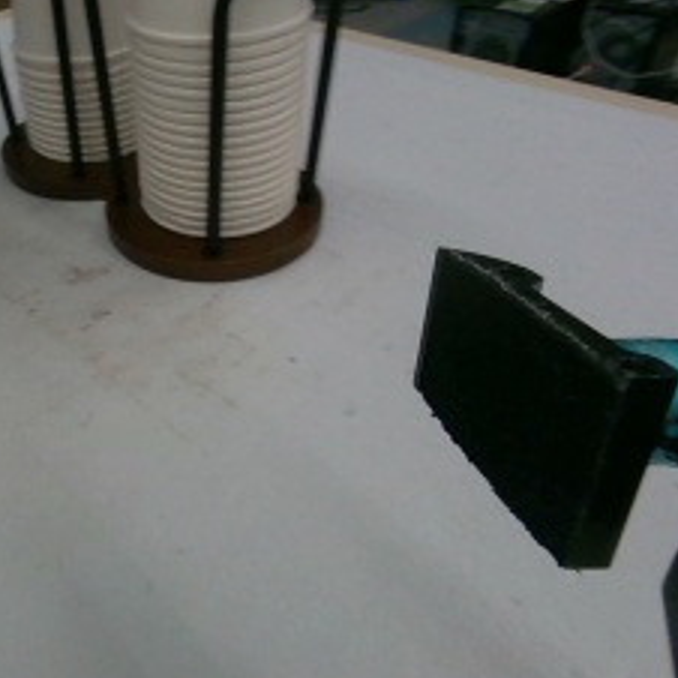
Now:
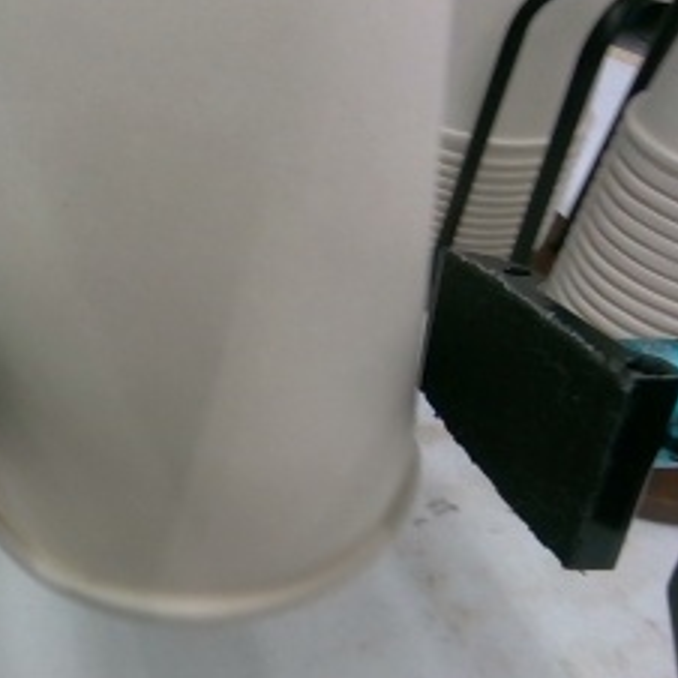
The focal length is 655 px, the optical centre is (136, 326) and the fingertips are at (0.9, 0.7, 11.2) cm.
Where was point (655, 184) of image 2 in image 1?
[154, 55]
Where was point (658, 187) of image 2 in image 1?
[156, 56]
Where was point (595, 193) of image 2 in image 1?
[133, 77]
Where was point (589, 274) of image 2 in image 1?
[149, 135]
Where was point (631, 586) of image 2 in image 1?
[220, 320]
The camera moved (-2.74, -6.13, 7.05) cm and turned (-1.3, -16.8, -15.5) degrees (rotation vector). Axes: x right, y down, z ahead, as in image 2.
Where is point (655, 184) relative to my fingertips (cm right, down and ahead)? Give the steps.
Same point in image 1: (154, 55)
Lens distortion: small
With the camera's turn undone = (154, 55) rotated by (1.3, 16.8, 15.5) degrees = (435, 61)
Disparity in x = 435 - 655 = -220 px
Pixels from centre = 435 - 136 = 299 px
Depth = (focal length · move right - pixels from centre · move ahead) / disparity = (655 · (-2.74) - 299 · 7.05) / (-220) = (-1794.7 - 2107.95) / (-220) = -3902.65 / (-220) = 17.7 cm
Right of the camera ≈ 14.2 cm
Down from the camera ≈ -3.9 cm
From the fingertips = (right, down, depth) - fingertips = (14.2, -3.9, 17.7) - (0.9, 0.7, 11.2) = (13.3, -4.6, 6.5) cm
Would closing now pinch that exact spot? no
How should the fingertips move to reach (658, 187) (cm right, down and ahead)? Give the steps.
Same point in image 1: (156, 56)
Lens distortion: small
With the camera's turn undone = (156, 56) rotated by (1.3, 16.8, 15.5) degrees = (437, 62)
Disparity in x = 437 - 658 = -221 px
Pixels from centre = 437 - 136 = 301 px
Depth = (focal length · move right - pixels from centre · move ahead) / disparity = (655 · (-2.74) - 301 · 7.05) / (-221) = (-1794.7 - 2122.05) / (-221) = -3916.75 / (-221) = 17.7 cm
Right of the camera ≈ 14.3 cm
Down from the camera ≈ -3.8 cm
From the fingertips = (right, down, depth) - fingertips = (14.3, -3.8, 17.7) - (0.9, 0.7, 11.2) = (13.4, -4.5, 6.5) cm
Would closing now pinch that exact spot? no
